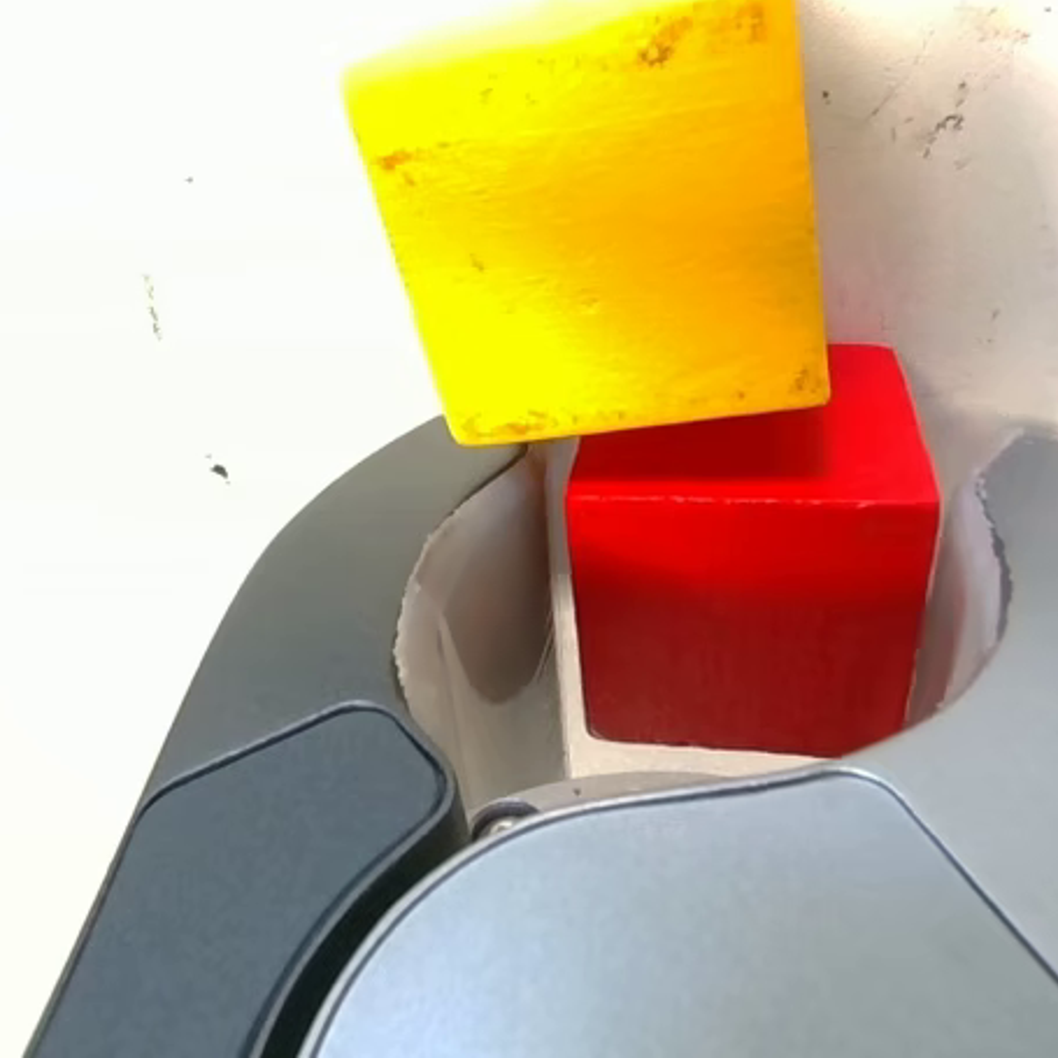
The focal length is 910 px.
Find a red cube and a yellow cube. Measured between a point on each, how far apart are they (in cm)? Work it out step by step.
Red cube: pixel (754, 552), depth: about 10.1 cm
Yellow cube: pixel (587, 161), depth: about 8.2 cm
Gap in the image plane: about 4.1 cm
Depth gap = 10.1 - 8.2 = 1.9 cm
Total distance = sqrt(gap in the image plane^2 + depth gap^2) = sqrt(4.1^2 + 1.9^2) = 4.5 cm
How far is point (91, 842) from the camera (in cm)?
24.1
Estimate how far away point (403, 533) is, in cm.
9.4
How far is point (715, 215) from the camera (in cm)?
8.3
